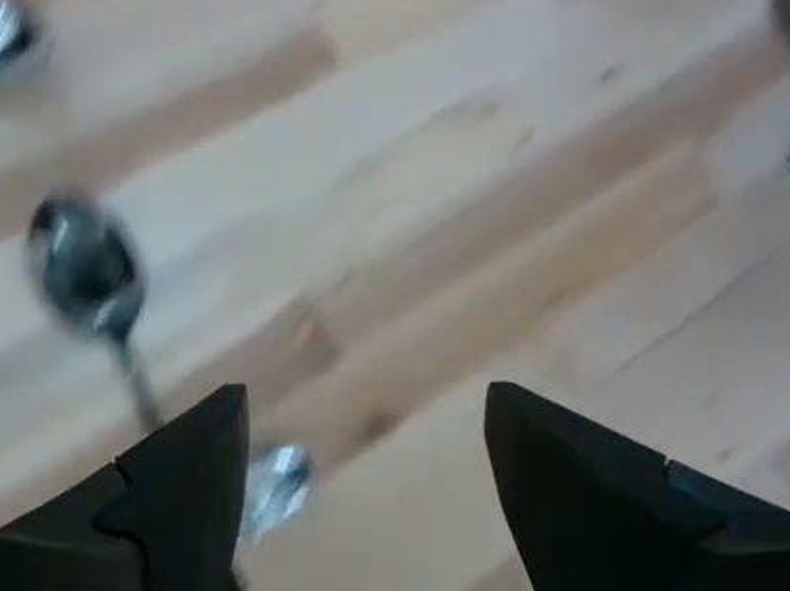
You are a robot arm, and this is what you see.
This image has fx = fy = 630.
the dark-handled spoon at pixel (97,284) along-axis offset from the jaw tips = 165 mm.
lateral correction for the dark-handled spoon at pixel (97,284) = Left.
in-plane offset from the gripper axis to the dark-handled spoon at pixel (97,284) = Left 105 mm, then down 31 mm.
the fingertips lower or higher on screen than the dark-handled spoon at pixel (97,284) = Lower.
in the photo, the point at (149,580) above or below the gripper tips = Below.
